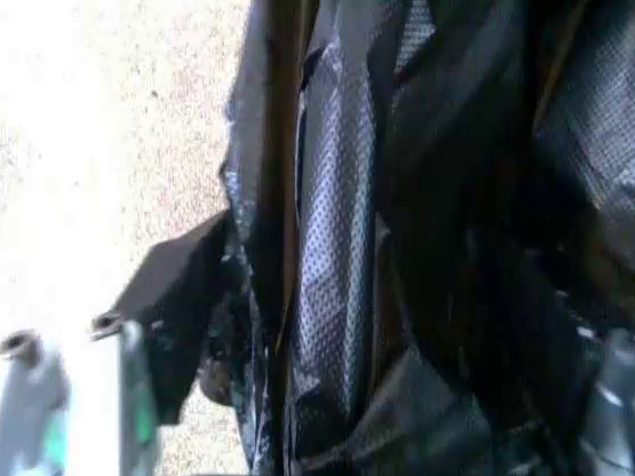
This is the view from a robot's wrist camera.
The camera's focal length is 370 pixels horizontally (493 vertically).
Report the depth value at the spot at (46, 78). Say it as you would aloud.
=> thirty-two centimetres
How much distance separates the camera from the spot at (198, 48)? Say it as you would aloud.
=> thirty-two centimetres
Range to the spot at (135, 165)? Say it as you would aloud.
=> thirty-two centimetres
Along the viewing direction, how far away is the spot at (147, 158)? Say it as you would aloud.
=> thirty-two centimetres
Tell me the distance from the camera to the spot at (215, 44). Say it as you would aloud.
=> thirty-two centimetres
